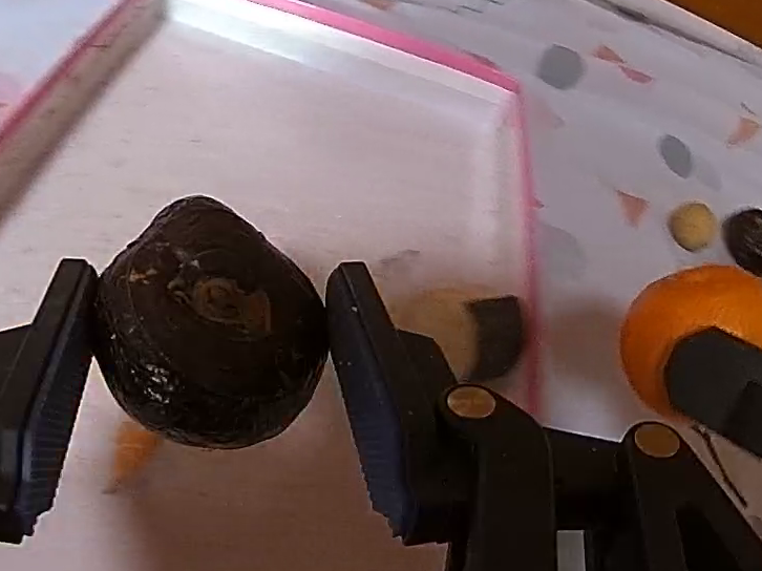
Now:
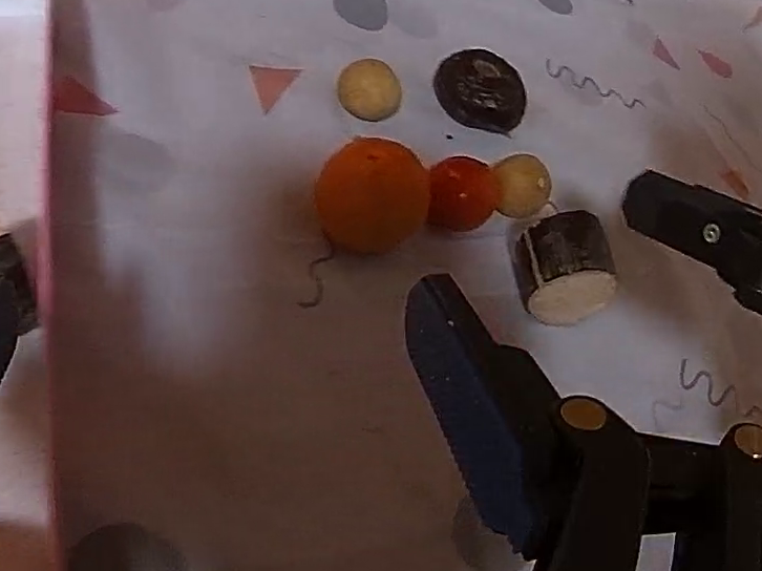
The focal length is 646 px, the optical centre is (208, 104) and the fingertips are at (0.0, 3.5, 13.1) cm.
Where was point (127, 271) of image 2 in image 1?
[555, 345]
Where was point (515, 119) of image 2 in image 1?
out of view
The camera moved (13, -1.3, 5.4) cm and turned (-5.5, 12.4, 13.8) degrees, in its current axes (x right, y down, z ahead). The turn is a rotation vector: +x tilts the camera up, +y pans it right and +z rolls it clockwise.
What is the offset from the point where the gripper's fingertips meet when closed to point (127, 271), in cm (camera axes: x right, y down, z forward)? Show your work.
In image 1: (555, 345)
Lens distortion: too large to triangulate
Depth by eye ≈ 19.1 cm
Right of the camera ≈ -2.5 cm
Down from the camera ≈ 5.1 cm
Offset = (right, down, depth) - fingertips = (-2.5, 5.1, 19.1) - (0.0, 3.5, 13.1) = (-2.5, 1.6, 6.0) cm
Between the fingers? no
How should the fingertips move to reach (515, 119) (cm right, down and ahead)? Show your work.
In image 1: out of view, so can't triangulate
Depth by eye ≈ 26.0 cm
Right of the camera ≈ 13.5 cm
Down from the camera ≈ 0.6 cm
Offset = (right, down, depth) - fingertips = (13.5, 0.6, 26.0) - (0.0, 3.5, 13.1) = (13.5, -2.9, 12.9) cm
Between the fingers? no
